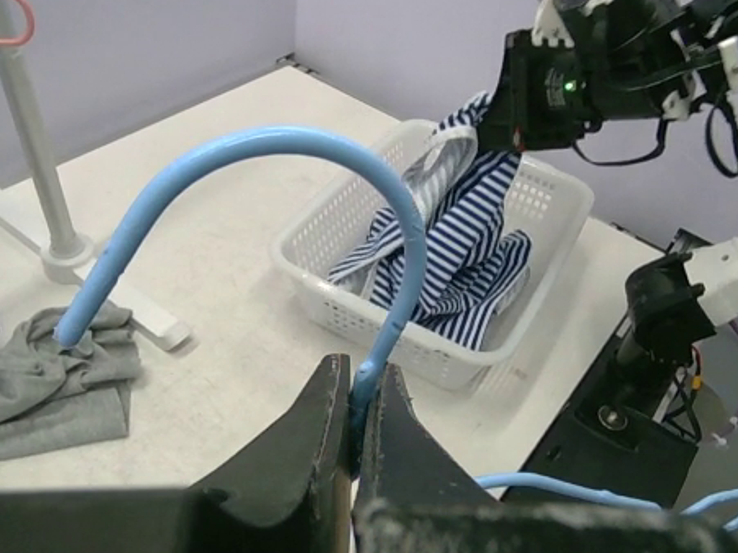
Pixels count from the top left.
Of the spot at pixel 125,53 and the spot at pixel 717,265, which one is farther from the camera? -> spot at pixel 125,53
The spot at pixel 120,514 and the spot at pixel 311,0: which one is nearer to the camera? -> spot at pixel 120,514
What's the distance to the spot at pixel 689,372 from the camera position? (in millimetres) Digits only. -> 705
Tell me: the spot at pixel 25,92 or the spot at pixel 259,54, which is nearer the camera? -> spot at pixel 25,92
What is the true 3D distance from the spot at pixel 125,53 to the spot at pixel 259,54? (in millimetres) Digits only. -> 273
